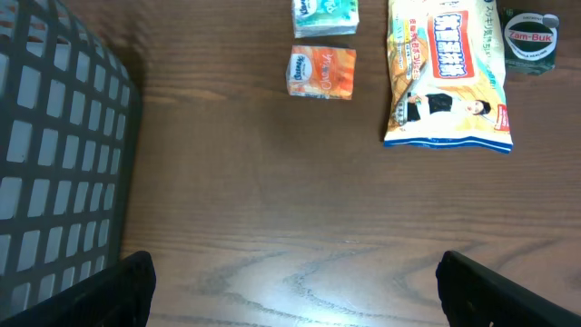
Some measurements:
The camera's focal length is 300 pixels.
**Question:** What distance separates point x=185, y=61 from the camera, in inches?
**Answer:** 14.2 in

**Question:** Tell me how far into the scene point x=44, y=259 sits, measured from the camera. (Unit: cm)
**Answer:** 21.2 cm

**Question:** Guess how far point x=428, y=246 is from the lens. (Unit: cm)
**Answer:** 32.4 cm

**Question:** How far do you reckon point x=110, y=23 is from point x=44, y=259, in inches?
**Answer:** 11.9 in

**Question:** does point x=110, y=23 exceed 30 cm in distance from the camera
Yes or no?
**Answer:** yes

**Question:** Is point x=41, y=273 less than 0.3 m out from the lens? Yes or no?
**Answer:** yes

